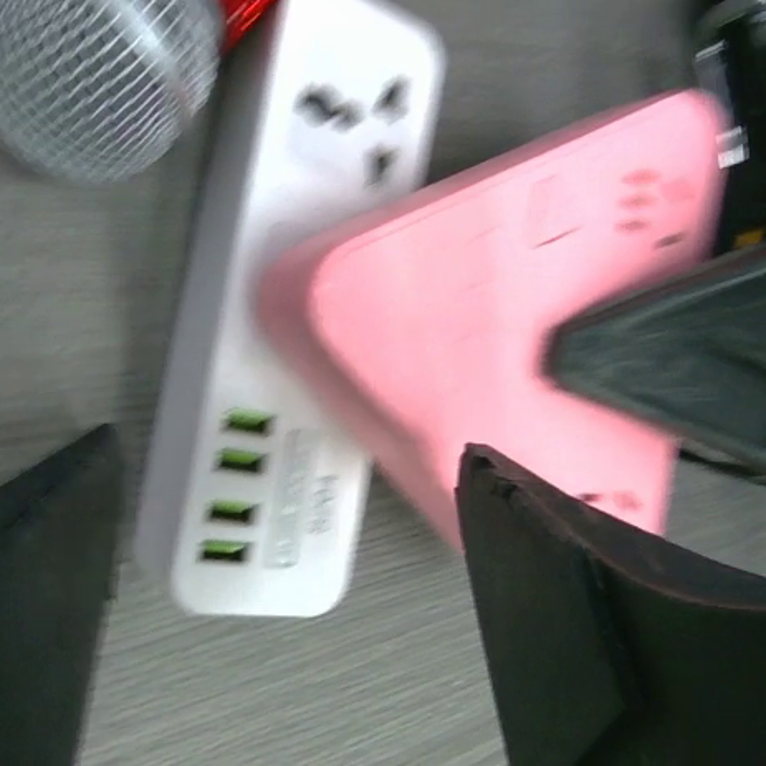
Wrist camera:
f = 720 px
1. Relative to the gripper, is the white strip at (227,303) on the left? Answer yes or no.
Yes.
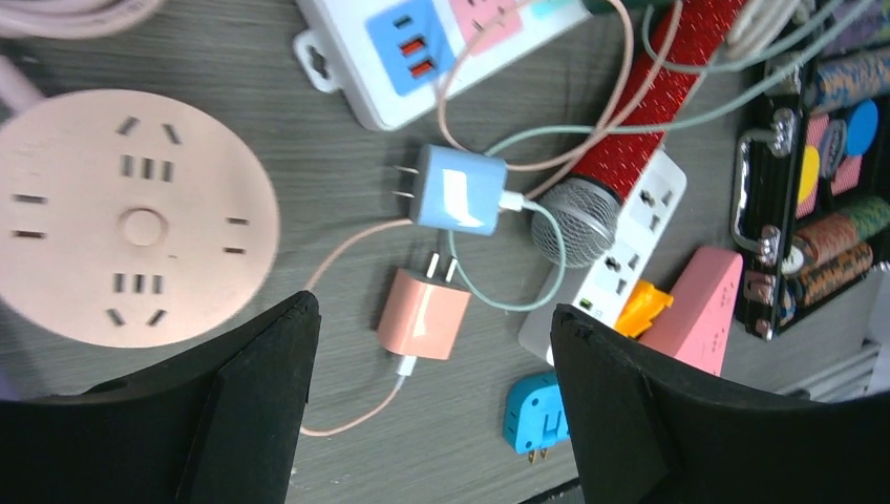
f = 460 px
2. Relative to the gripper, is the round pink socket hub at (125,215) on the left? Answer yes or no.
Yes.
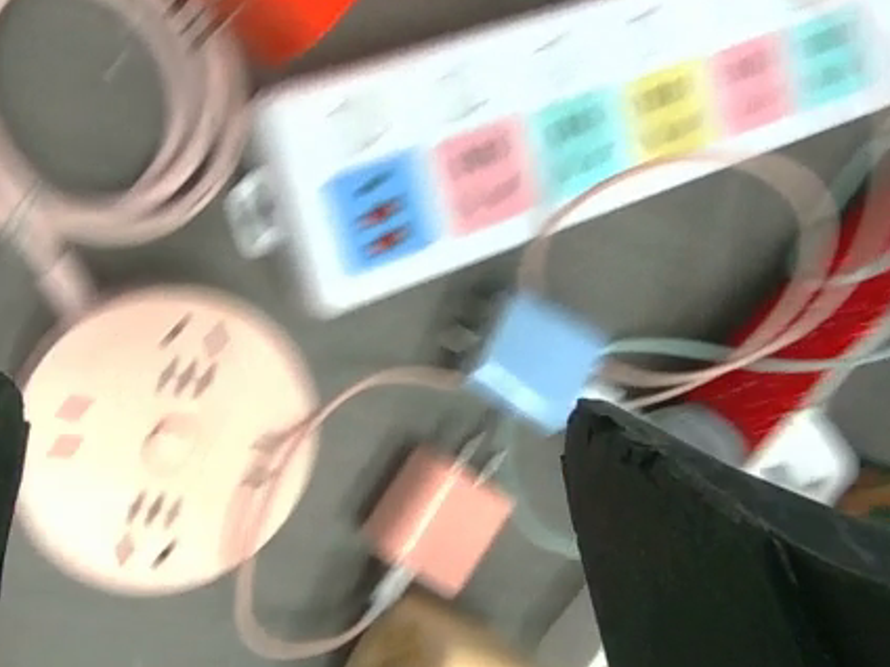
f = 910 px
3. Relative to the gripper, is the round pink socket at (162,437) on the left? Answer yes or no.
Yes.
